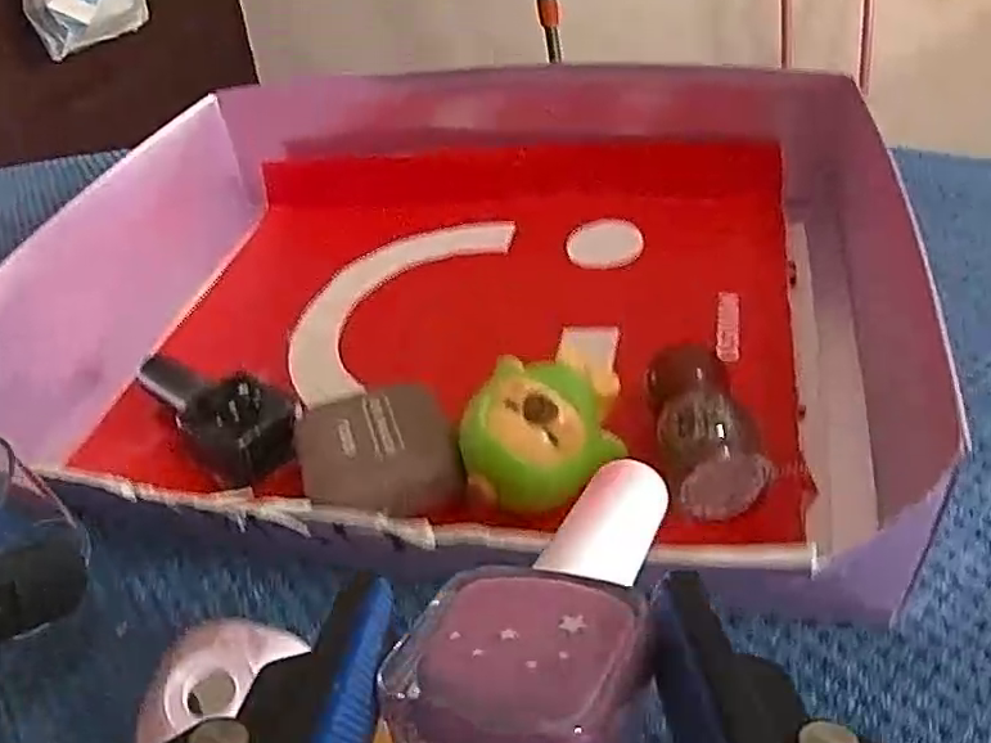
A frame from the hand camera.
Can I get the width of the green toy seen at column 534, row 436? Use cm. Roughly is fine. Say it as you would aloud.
four centimetres
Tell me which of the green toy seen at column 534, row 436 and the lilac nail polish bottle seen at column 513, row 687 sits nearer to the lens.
the lilac nail polish bottle
